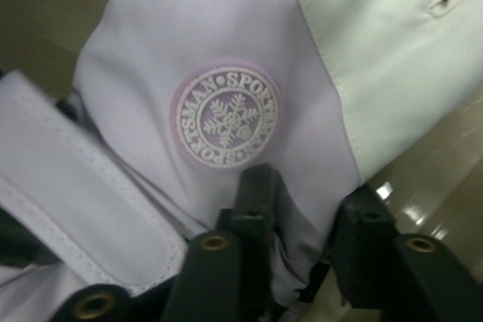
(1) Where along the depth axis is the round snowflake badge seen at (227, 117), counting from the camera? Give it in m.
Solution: 0.083 meters
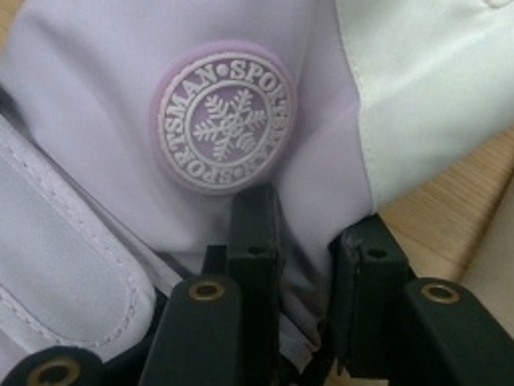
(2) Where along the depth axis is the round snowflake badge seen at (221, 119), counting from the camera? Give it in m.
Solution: 0.081 meters
